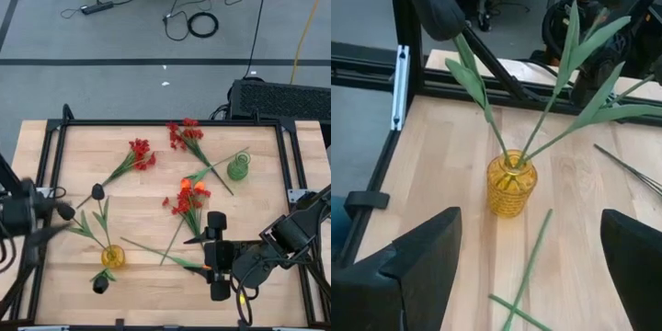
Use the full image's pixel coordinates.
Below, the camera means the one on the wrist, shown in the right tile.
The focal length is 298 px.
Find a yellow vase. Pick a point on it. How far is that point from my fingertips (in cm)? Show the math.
Where the fingertips would meet: pixel (534, 217), depth ≈ 10.9 cm
Yellow vase: pixel (511, 187), depth ≈ 40.4 cm
Forward = object depth - fingertip depth = 40.4 - 10.9 = 29.5 cm
Right of the fingertips ≈ -0.3 cm
Down from the fingertips ≈ 0.9 cm
Total distance = √(forward² + right² + down²) = √(29.5² + (-0.3)² + 0.9²) = 29.5 cm
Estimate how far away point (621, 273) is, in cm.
9.0
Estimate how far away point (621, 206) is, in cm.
50.5
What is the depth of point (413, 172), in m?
0.490
